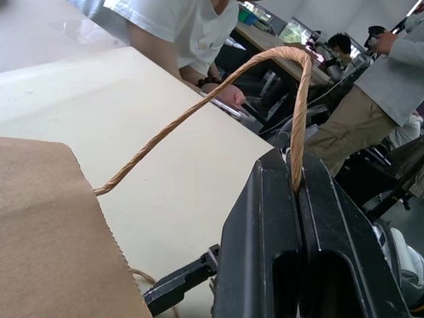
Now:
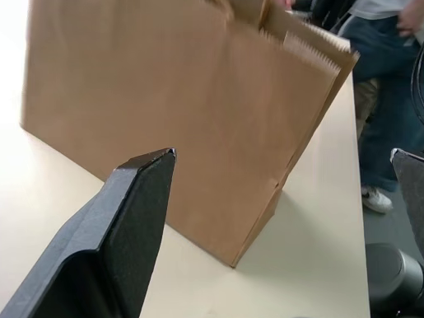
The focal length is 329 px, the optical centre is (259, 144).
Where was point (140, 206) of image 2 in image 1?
on the gripper
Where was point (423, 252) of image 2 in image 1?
on the gripper
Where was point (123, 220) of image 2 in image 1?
on the gripper
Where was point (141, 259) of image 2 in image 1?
on the gripper
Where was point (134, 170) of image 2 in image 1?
on the gripper
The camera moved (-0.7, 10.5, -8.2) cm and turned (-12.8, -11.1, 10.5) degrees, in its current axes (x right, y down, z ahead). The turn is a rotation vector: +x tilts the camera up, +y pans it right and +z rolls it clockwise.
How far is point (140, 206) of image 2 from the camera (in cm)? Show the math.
In image 1: it moves with the camera, so can't triangulate
Depth: about 7.3 cm
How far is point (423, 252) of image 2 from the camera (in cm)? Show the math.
In image 1: it moves with the camera, so can't triangulate
Depth: about 8.7 cm
